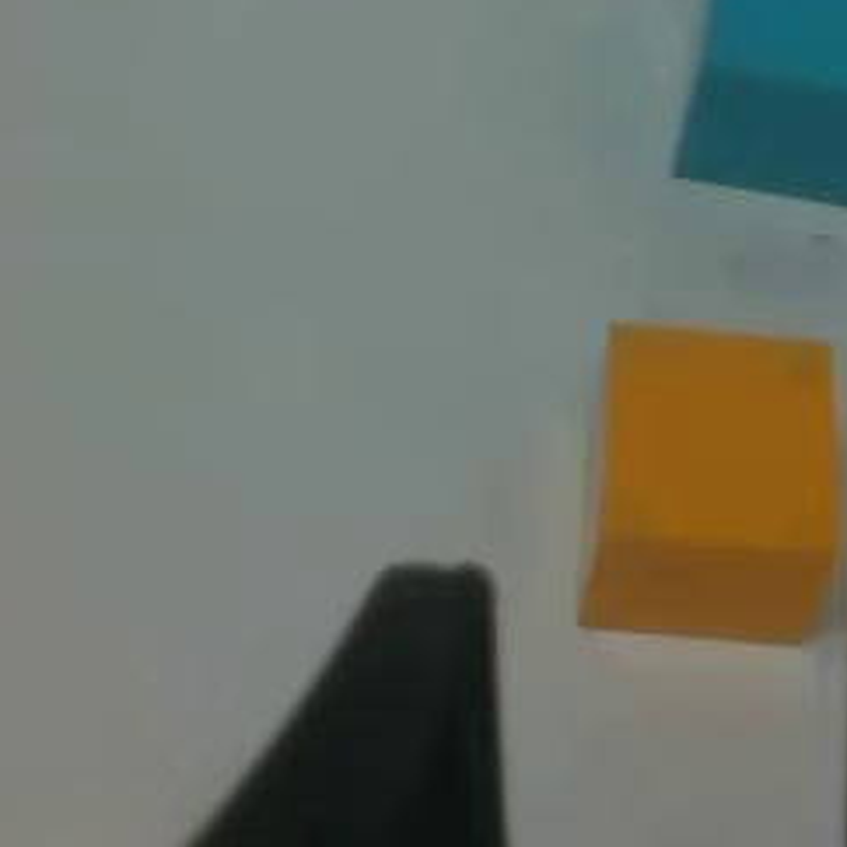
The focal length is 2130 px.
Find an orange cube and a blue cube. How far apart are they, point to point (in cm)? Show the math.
Orange cube: at (715, 481), depth ≈ 35.0 cm
Blue cube: at (796, 54), depth ≈ 41.2 cm
Gap in the image plane ≈ 7.5 cm
Depth gap = 41.2 − 35.0 = 6.2 cm
Total distance = √(gap in the image plane² + depth gap²) = √(7.5² + 6.2²) = 9.7 cm
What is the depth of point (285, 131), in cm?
43.6
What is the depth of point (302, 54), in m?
0.449
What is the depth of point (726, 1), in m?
0.418
